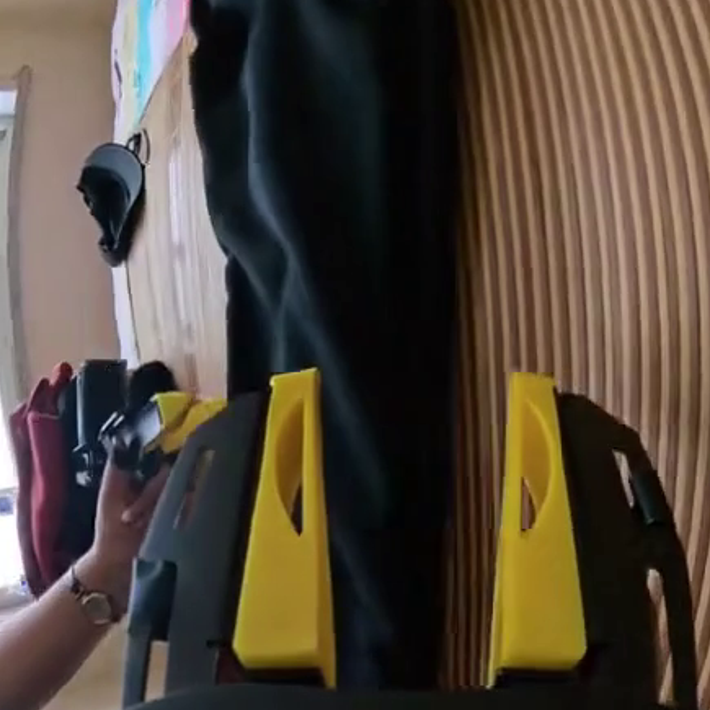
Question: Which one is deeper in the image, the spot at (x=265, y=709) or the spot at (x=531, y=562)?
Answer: The spot at (x=531, y=562)

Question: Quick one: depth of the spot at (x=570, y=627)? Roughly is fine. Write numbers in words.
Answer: Six centimetres

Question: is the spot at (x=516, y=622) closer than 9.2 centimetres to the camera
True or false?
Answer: True

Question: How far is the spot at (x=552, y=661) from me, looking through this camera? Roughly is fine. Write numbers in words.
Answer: Five centimetres

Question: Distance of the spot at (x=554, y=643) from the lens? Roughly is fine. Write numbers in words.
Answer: Six centimetres

